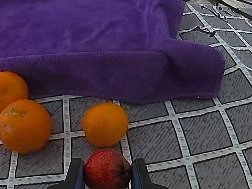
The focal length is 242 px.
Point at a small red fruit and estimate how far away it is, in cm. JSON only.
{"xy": [107, 175], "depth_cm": 10.6}
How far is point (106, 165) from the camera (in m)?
0.108
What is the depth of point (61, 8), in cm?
31.8
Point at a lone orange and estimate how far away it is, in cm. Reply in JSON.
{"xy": [104, 123], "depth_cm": 16.4}
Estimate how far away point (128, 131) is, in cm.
18.3
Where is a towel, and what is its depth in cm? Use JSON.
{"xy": [56, 33], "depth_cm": 27.2}
